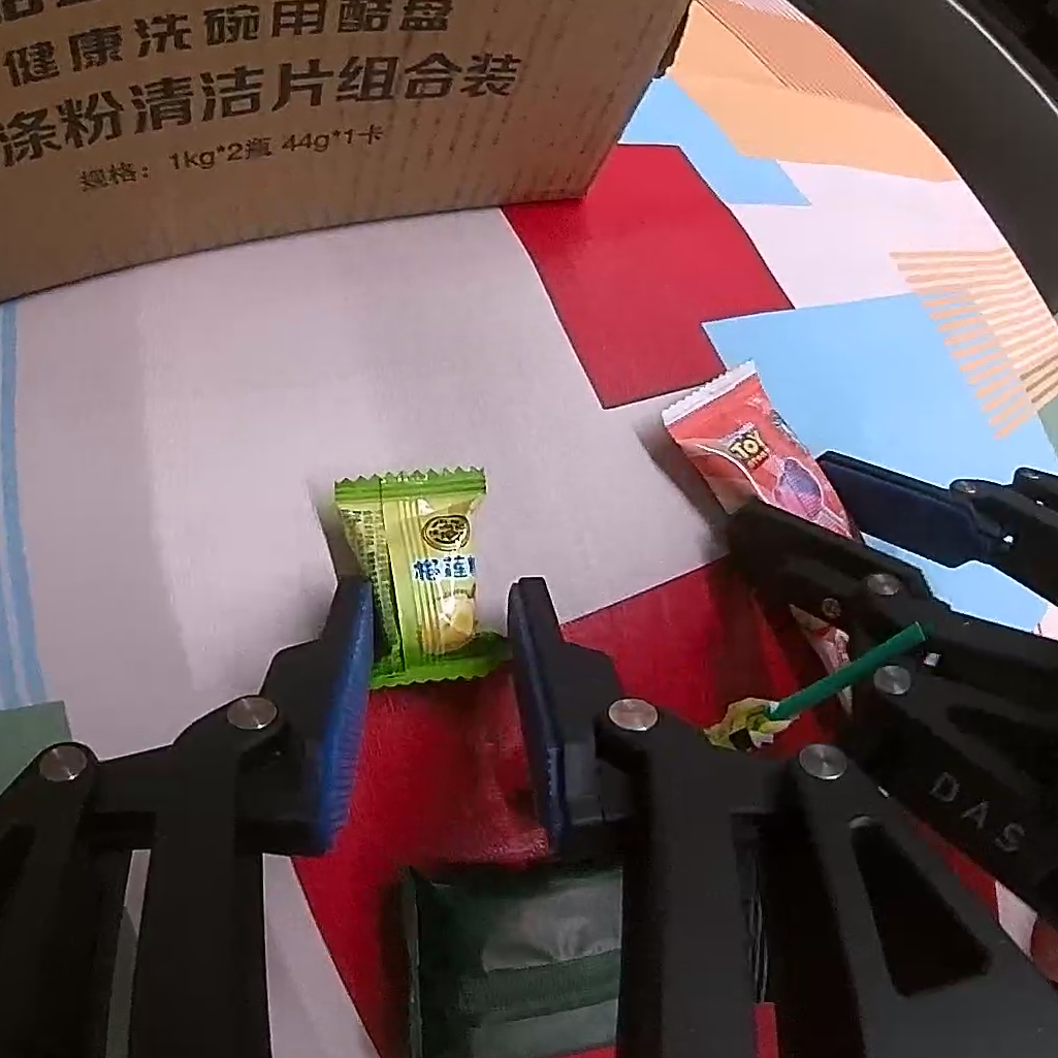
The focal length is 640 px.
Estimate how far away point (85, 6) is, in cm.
8.1
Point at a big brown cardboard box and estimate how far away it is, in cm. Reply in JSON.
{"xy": [201, 34], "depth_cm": 9.9}
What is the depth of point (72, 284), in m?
0.15
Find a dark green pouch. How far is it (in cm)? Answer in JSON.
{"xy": [509, 962], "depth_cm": 9.0}
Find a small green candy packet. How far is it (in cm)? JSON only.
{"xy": [422, 576], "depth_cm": 12.0}
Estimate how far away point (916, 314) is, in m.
0.22
